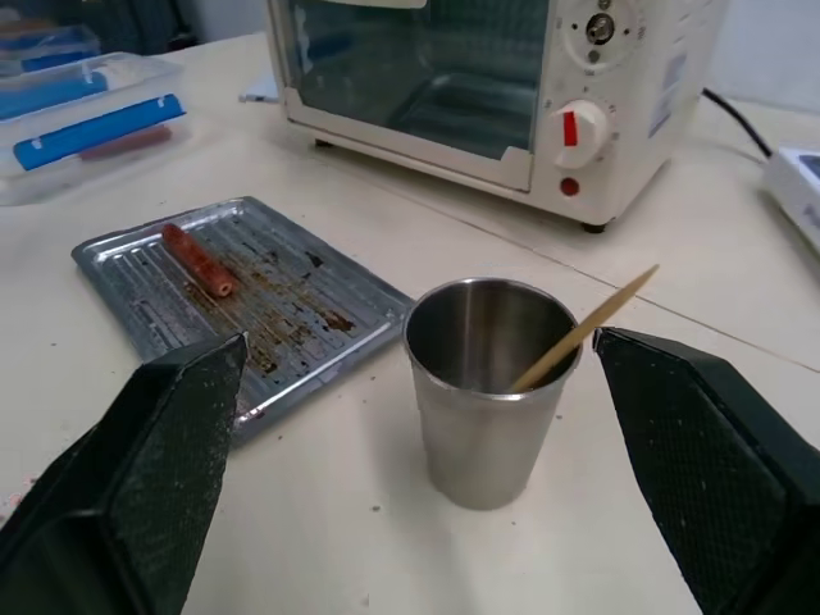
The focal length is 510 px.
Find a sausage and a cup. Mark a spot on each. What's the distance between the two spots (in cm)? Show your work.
Sausage: at (218, 281), depth ~ 32.0 cm
Cup: at (477, 332), depth ~ 21.5 cm
Offset in the image plane ~ 15.1 cm
Depth offset = 32.0 - 21.5 = 10.5 cm
Straight-line distance = sqrt(offset in the image plane**2 + depth offset**2) = sqrt(15.1**2 + 10.5**2) = 18.4 cm
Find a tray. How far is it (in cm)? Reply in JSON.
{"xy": [314, 313], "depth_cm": 30.4}
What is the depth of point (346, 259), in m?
0.350
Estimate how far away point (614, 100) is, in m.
0.310
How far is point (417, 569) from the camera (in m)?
0.197
